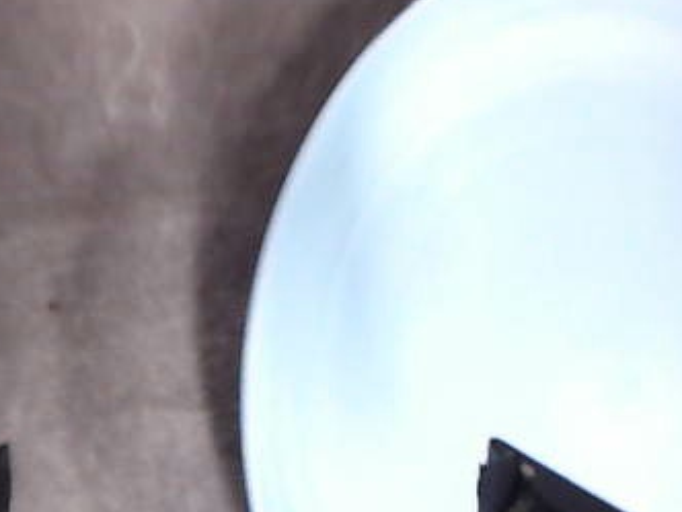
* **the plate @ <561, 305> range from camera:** 8.6 inches
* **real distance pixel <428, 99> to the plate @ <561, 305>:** 2.2 inches
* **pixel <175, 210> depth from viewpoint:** 7.4 inches
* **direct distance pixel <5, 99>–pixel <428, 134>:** 3.5 inches
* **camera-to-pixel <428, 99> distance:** 7.9 inches
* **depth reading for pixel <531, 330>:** 8.5 inches
